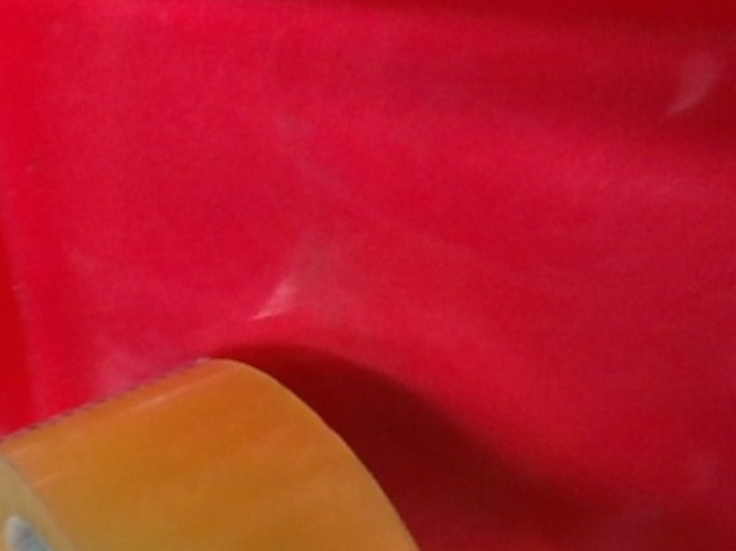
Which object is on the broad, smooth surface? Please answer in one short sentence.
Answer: The roll of tape is on the red surface.
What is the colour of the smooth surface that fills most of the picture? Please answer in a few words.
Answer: Bright red
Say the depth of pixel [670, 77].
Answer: 112 millimeters
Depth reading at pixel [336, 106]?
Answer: 138 millimeters
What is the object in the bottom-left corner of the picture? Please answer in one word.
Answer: Tape
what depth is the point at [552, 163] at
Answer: 124 millimeters
